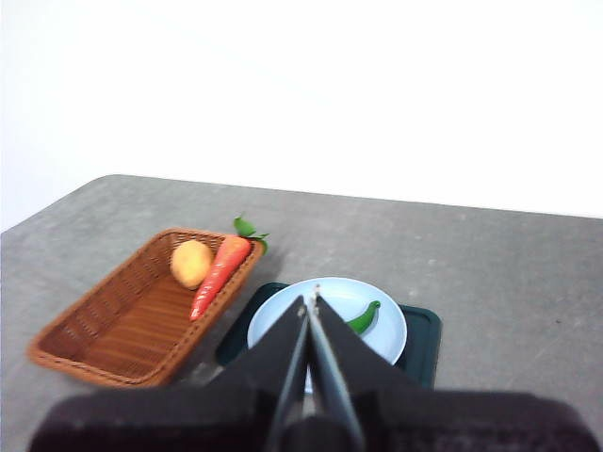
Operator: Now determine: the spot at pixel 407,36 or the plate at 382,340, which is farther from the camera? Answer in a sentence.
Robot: Comparing the plate at 382,340 and the spot at pixel 407,36, the more distant object is the spot at pixel 407,36.
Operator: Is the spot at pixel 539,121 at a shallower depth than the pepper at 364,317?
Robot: No.
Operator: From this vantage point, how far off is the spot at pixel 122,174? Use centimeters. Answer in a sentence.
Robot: Measured from the camera, the spot at pixel 122,174 is 106.3 centimeters away.
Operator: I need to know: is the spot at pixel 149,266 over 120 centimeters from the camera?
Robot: No.
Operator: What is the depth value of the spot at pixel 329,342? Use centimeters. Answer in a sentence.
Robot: From where the picture was taken, the spot at pixel 329,342 is about 9.7 centimeters away.
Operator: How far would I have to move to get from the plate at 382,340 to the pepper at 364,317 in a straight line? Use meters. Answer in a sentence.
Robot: The distance separating the plate at 382,340 and the pepper at 364,317 is roughly 0.035 meters.
